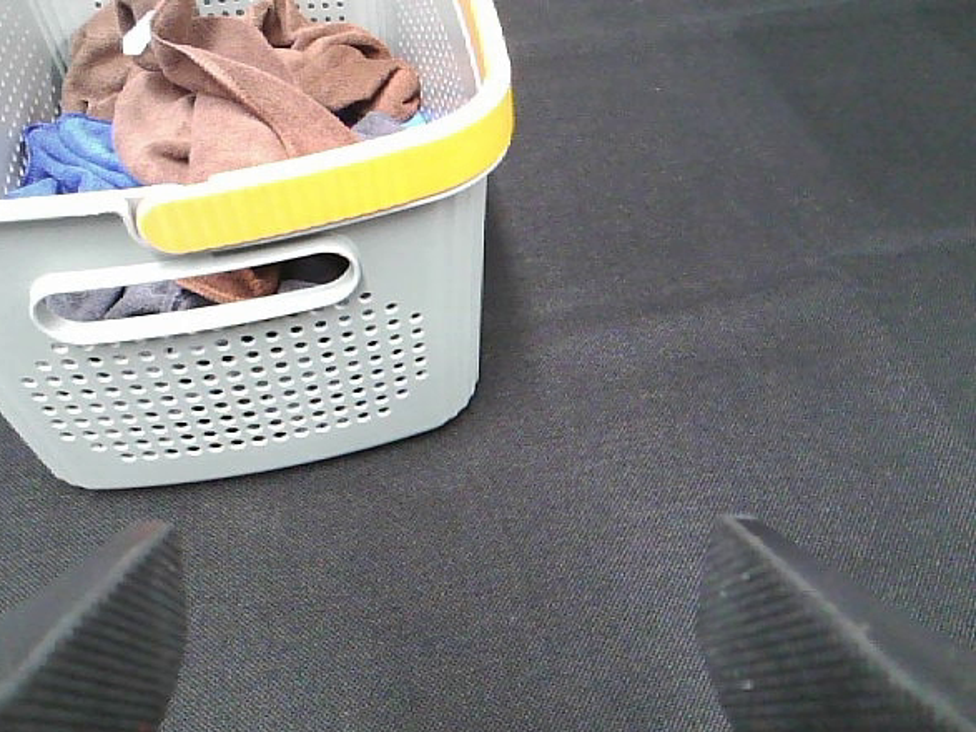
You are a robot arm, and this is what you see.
Input: The grey perforated plastic basket near (x=243, y=375), the towel near (x=230, y=98): which is nearer to the fingertips?
Output: the grey perforated plastic basket
